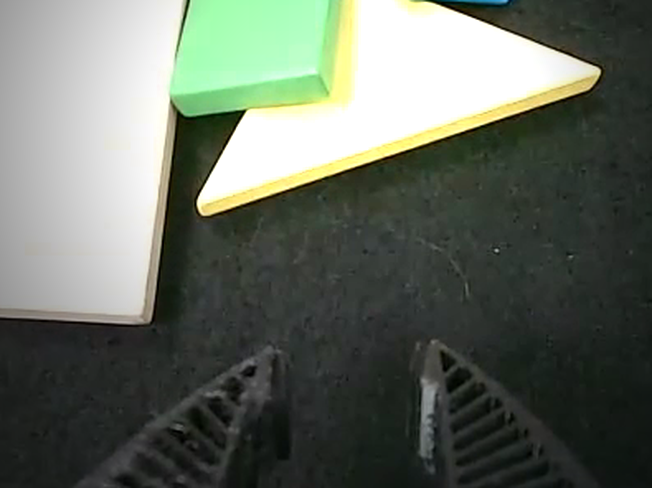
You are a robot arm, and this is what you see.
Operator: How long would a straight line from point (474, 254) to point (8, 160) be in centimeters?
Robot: roughly 10.5 centimetres
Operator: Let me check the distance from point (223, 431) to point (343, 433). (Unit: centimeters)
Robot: roughly 5.2 centimetres
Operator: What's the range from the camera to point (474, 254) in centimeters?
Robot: roughly 17.0 centimetres
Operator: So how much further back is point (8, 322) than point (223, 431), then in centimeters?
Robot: roughly 4.7 centimetres
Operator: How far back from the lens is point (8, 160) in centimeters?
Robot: roughly 16.5 centimetres
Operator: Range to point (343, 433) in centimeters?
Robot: roughly 15.7 centimetres
